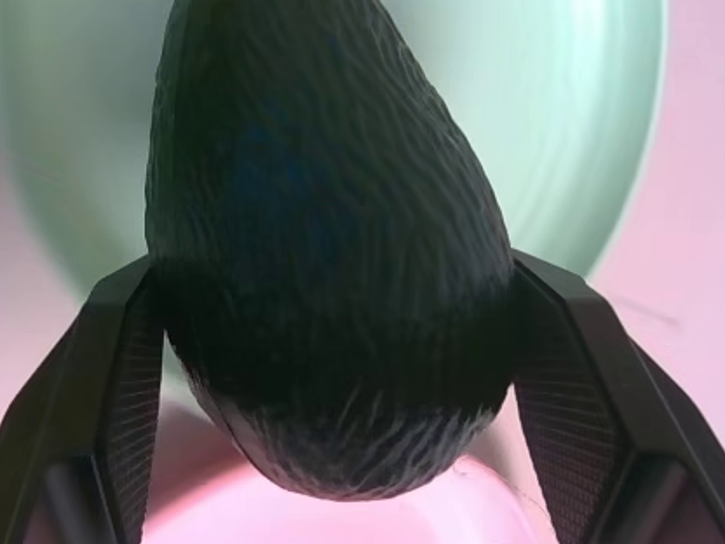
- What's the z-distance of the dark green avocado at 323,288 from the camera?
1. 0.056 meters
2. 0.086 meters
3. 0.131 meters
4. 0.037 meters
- 2.
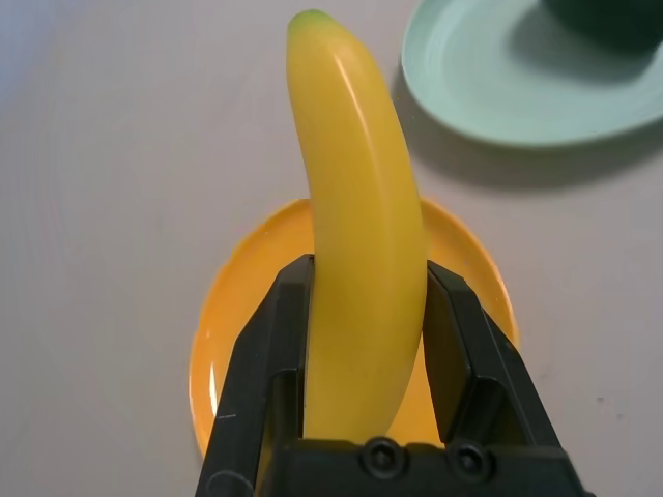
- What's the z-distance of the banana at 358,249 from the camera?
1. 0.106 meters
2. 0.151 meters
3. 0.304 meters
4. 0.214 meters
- 1.
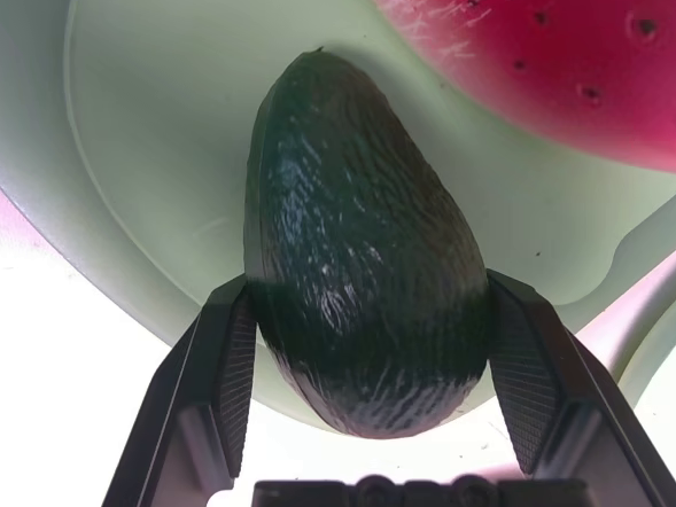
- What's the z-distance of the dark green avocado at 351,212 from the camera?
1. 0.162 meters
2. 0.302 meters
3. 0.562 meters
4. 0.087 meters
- 4.
